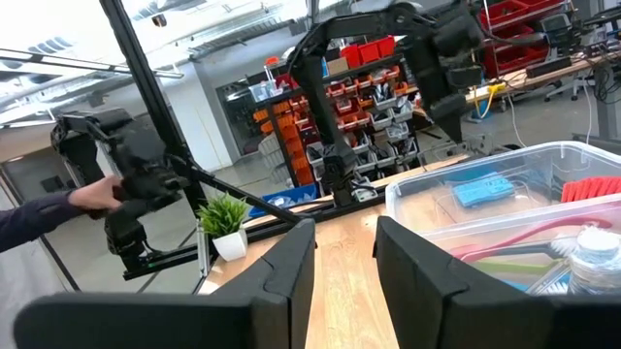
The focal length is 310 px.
Edge to edge, how wide is the small green plant at (223,214)?
(A) 11.0 cm
(B) 18.2 cm
(C) 6.6 cm
(D) 4.0 cm
A
Between the blue sponge at (492,188) and the small green plant at (223,214), which is nearer the lens?
(A) the blue sponge
(B) the small green plant
A
Measure how far the blue sponge at (492,188) and the small green plant at (223,214) are from each other.
(A) 111.2 cm
(B) 55.1 cm
B
